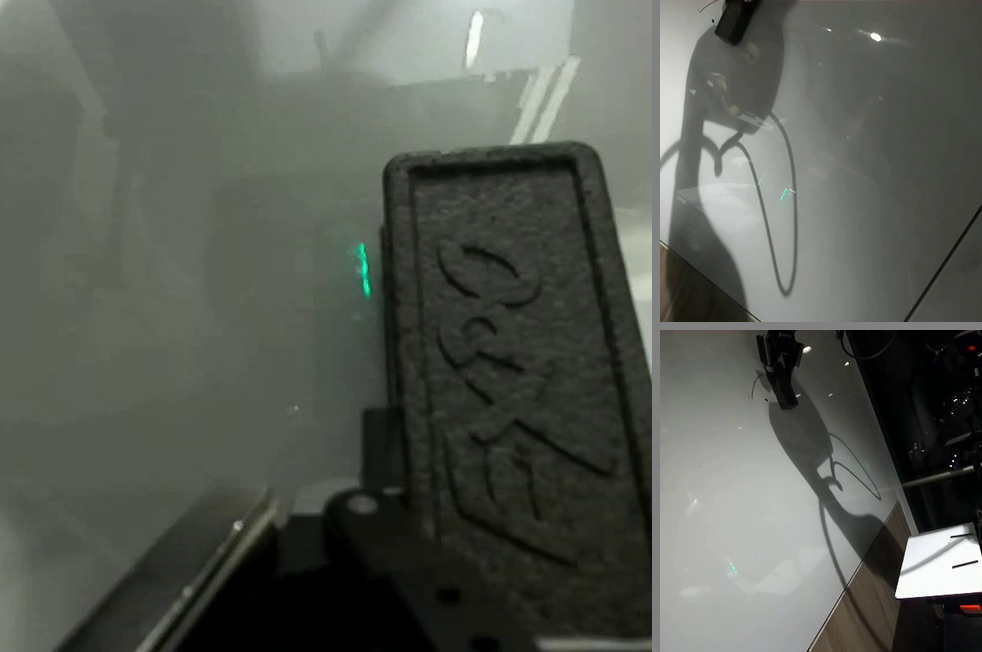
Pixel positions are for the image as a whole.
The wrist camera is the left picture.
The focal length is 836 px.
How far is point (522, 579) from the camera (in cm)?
14.1
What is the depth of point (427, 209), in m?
0.187
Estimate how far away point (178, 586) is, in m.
0.101
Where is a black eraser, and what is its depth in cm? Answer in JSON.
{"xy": [517, 339], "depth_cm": 16.8}
